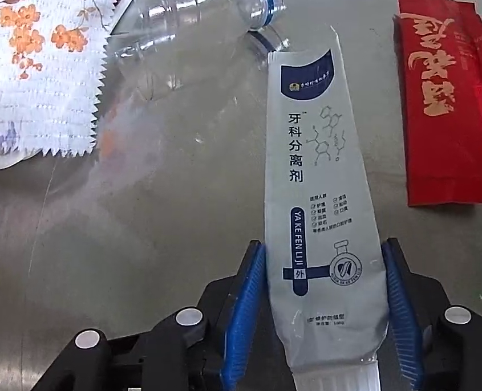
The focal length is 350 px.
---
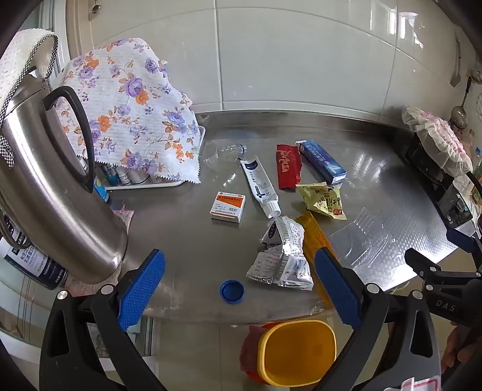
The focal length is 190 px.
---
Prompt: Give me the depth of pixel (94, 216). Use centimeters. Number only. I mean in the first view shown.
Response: 15.9

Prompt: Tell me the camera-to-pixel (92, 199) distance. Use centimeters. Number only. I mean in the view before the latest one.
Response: 16.4

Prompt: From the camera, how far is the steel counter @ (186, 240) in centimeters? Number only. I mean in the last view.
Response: 28.2

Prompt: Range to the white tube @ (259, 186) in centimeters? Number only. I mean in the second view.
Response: 34.7

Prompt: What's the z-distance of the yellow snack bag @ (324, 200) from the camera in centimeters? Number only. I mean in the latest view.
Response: 29.0

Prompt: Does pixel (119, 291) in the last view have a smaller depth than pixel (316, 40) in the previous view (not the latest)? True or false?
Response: True.

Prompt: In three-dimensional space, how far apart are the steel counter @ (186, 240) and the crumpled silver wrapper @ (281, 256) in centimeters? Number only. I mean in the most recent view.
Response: 15.3

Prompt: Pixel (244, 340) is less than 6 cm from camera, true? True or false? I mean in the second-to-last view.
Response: False.

